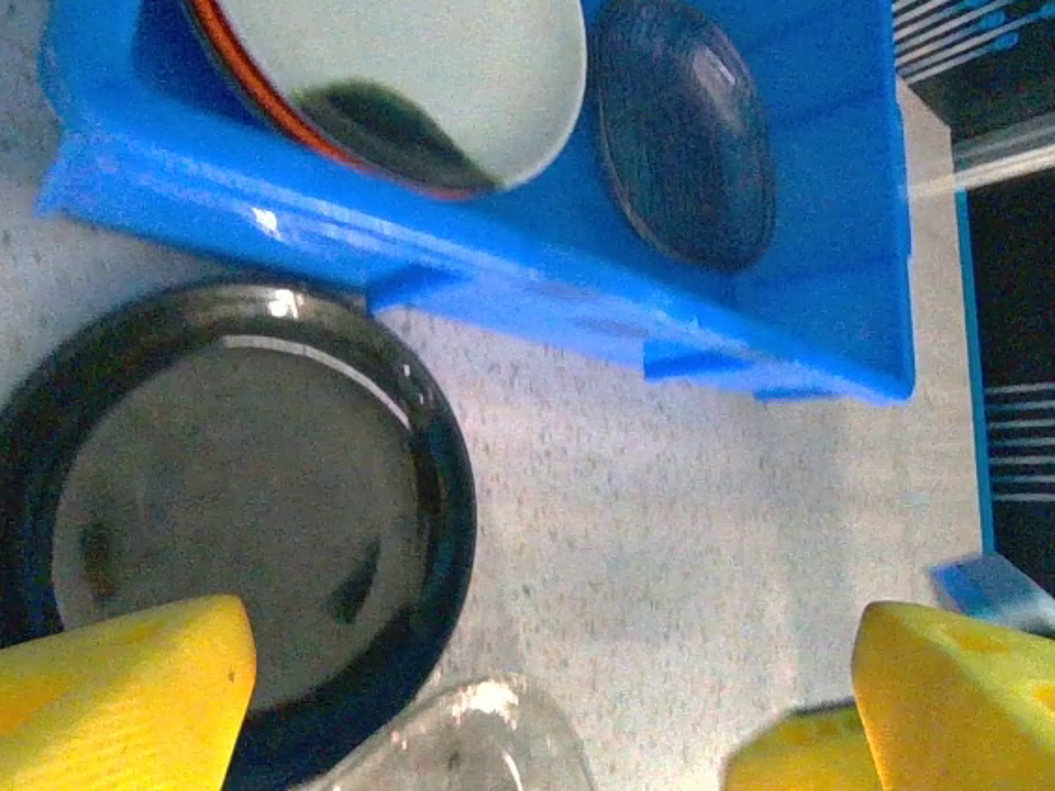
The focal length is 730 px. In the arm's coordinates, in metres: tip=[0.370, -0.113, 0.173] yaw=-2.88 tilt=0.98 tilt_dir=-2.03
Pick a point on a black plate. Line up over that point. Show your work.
Black plate: at (206, 522)
Where the gripper would land: (162, 572)
Gap right in the image ~ 0.011 m
Gap up in the image ~ 0.014 m
Image right, in the arm's axes = (cos(yaw), sin(yaw)) = (cos(-2.88), sin(-2.88)) = (-0.966, -0.259)
Image up, in the arm's axes = (-sin(yaw), cos(yaw)) = (0.259, -0.966)
Move = gap right * image right + gap up * image up = 0.011 * (-0.966, -0.259) + 0.014 * (0.259, -0.966) = (-0.007, -0.016) m
Target = tip + move = (0.370, -0.113) + (-0.007, -0.016) = (0.363, -0.129) m
Distance to move = sqrt((-0.007)**2 + (-0.016)**2) = 0.017 m
Lined up before moving (within 0.02 m)? 0.017 < 0.02, so yes
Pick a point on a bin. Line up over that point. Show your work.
Bin: at (504, 272)
Where the gripper would land: (162, 572)
Gap right in the image ~ 0.045 m
Gap up in the image ~ 0.077 m
Image right, in the arm's axes = (cos(yaw), sin(yaw)) = (cos(-2.88), sin(-2.88)) = (-0.966, -0.259)
Image up, in the arm's axes = (-sin(yaw), cos(yaw)) = (0.259, -0.966)
Move = gap right * image right + gap up * image up = 0.045 * (-0.966, -0.259) + 0.077 * (0.259, -0.966) = (-0.024, -0.086) m
Target = tip + move = (0.370, -0.113) + (-0.024, -0.086) = (0.346, -0.199) m
Distance to move = sqrt((-0.024)**2 + (-0.086)**2) = 0.089 m
Lined up before moving (within 0.02 m)? 0.089 >= 0.02, so no
